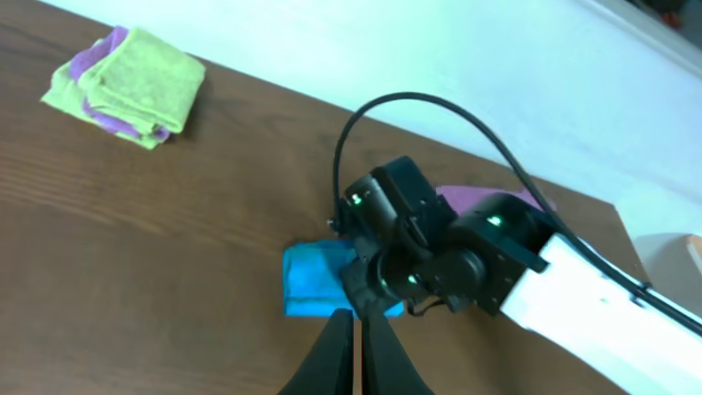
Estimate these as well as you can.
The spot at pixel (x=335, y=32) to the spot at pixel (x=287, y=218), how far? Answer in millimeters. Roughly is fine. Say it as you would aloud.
three hundred thirty-seven millimetres
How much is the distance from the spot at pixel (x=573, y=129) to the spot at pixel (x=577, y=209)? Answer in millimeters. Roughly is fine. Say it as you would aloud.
two hundred thirty-two millimetres
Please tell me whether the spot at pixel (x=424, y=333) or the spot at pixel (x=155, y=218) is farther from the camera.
the spot at pixel (x=424, y=333)
